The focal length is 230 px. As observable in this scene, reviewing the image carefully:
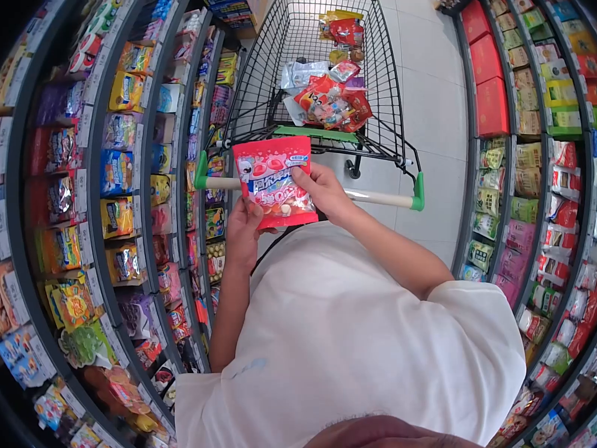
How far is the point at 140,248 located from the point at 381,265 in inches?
26.48

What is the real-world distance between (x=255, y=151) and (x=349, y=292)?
9.59 inches

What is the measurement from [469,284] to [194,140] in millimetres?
1074

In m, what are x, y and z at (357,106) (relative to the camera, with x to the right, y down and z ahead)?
(0.223, -0.457, 0.782)

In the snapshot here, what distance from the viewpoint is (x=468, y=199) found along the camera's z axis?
118.2cm

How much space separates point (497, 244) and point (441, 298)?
3.854ft

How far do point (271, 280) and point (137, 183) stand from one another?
532mm

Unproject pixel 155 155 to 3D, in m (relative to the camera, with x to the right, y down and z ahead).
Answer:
(-0.521, -0.250, 0.691)

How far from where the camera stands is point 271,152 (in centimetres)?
33.6

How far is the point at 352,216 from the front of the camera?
0.358m

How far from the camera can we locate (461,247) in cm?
124.9

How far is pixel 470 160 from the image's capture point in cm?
114.9

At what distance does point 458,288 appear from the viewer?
0.267 metres

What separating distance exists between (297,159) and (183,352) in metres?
1.083

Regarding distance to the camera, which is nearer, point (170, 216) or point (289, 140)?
point (289, 140)

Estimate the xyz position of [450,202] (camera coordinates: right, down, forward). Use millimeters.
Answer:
(985, -148, 1252)

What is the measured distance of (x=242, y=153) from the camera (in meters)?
0.338

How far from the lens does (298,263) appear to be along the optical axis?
36.2cm

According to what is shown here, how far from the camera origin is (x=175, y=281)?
833mm
